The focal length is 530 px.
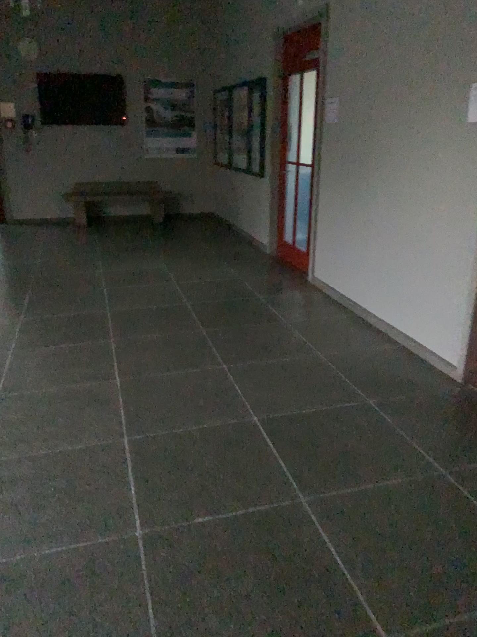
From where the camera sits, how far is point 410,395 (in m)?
3.05

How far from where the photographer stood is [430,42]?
328 cm

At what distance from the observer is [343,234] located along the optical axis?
465 cm

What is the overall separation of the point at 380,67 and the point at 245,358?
2336 millimetres

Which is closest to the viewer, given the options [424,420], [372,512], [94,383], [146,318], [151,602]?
[151,602]

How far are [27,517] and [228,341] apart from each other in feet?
6.49

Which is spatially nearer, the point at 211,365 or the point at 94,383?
the point at 94,383

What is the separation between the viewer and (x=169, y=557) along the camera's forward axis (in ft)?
6.31

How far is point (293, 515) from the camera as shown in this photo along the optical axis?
2.13 metres

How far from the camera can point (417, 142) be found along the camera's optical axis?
349 centimetres

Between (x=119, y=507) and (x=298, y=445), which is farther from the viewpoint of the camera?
(x=298, y=445)

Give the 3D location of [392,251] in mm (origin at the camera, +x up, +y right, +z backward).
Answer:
(443, 1143, -3889)

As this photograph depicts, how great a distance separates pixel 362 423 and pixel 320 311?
5.75 ft

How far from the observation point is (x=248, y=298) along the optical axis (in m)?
4.73

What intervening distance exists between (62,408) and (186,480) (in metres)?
0.98

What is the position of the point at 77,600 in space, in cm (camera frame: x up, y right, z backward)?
(-95, -53, -175)

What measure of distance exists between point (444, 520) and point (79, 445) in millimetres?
1689

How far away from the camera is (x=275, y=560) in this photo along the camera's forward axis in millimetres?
1909

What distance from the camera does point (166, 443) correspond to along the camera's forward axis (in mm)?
2617

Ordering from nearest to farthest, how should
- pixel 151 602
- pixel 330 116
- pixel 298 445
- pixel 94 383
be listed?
pixel 151 602 < pixel 298 445 < pixel 94 383 < pixel 330 116

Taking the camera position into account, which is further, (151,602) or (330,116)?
(330,116)

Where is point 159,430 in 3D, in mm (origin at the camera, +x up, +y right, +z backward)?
(-614, -405, -2725)

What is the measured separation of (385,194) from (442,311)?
3.43ft
